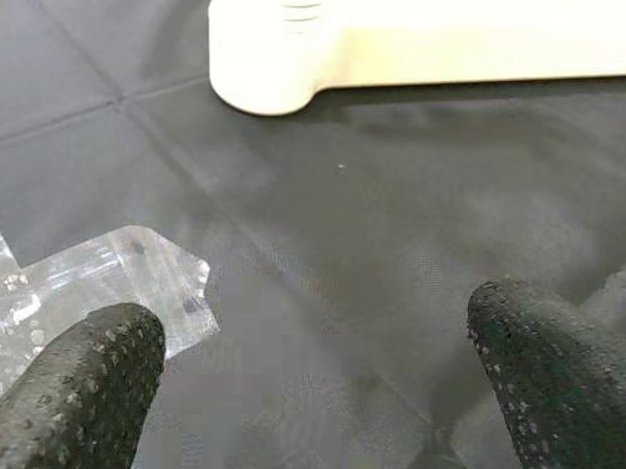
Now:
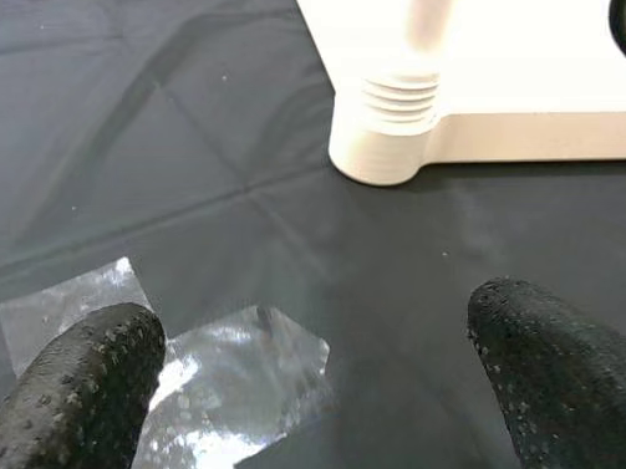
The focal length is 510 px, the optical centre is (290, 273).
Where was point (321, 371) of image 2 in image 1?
[200, 293]
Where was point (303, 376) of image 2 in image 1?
[178, 298]
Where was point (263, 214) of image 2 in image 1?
[138, 128]
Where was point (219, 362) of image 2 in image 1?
[83, 288]
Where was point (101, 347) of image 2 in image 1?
on the gripper
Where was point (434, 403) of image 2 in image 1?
[320, 321]
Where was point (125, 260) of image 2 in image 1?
out of view
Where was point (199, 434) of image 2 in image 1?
hidden
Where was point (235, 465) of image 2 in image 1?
hidden
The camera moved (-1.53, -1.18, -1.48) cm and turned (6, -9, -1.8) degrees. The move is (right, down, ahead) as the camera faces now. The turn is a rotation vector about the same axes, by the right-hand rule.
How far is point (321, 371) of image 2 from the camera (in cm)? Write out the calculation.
Match in image 1: (200, 293)
Lens distortion: small
Corrected for the turn = (200, 293) rotated by (-6, 9, 1.8) degrees = (279, 345)
Shift in x = 279 - 321 = -42 px
Pixels from centre = 279 - 290 = -11 px
Depth = (focal length · move right - pixels from centre · move ahead) / shift = (510 · (-1.53) - (-11) · (-1.48)) / (-42) = (-780.3 - 16.28) / (-42) = -796.58 / (-42) = 19.0 cm
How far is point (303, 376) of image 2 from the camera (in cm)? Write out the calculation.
Match in image 1: (178, 298)
Lens distortion: small
Corrected for the turn = (178, 298) rotated by (-6, 9, 1.8) degrees = (258, 349)
Shift in x = 258 - 303 = -45 px
Pixels from centre = 258 - 290 = -32 px
Depth = (focal length · move right - pixels from centre · move ahead) / shift = (510 · (-1.53) - (-32) · (-1.48)) / (-45) = (-780.3 - 47.36) / (-45) = -827.66 / (-45) = 18.4 cm
